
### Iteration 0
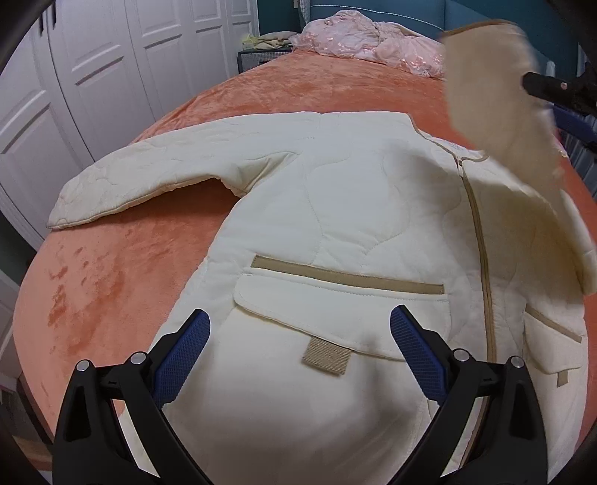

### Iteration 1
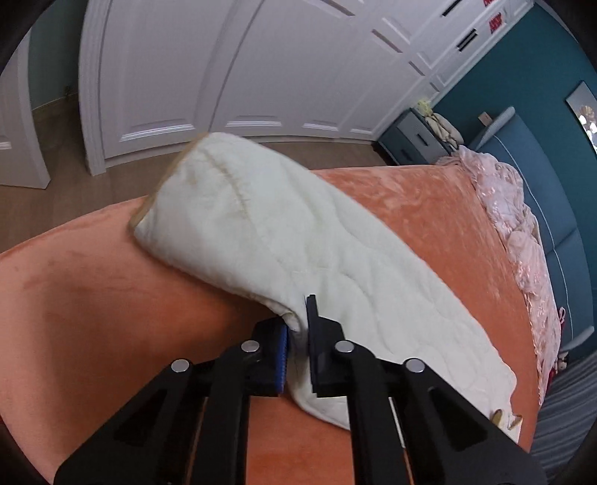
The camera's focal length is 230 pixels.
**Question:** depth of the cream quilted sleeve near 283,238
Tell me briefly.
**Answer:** Depth: 14.2 cm.

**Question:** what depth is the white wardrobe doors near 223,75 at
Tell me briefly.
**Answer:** The camera is 54.5 cm from the white wardrobe doors near 223,75.

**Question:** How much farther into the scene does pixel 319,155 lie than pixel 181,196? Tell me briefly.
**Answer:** About 99.6 cm.

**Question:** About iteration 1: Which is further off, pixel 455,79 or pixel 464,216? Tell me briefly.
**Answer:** Pixel 455,79, it's more distant.

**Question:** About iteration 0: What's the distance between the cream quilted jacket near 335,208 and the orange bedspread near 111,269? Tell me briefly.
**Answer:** About 24.2 cm.

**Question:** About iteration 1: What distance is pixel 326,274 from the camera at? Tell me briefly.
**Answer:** Maybe 14.8 cm.

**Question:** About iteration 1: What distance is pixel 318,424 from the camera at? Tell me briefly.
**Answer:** Looks like 11.0 cm.

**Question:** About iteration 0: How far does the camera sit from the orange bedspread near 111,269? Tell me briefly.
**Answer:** 18.5 cm from the camera.

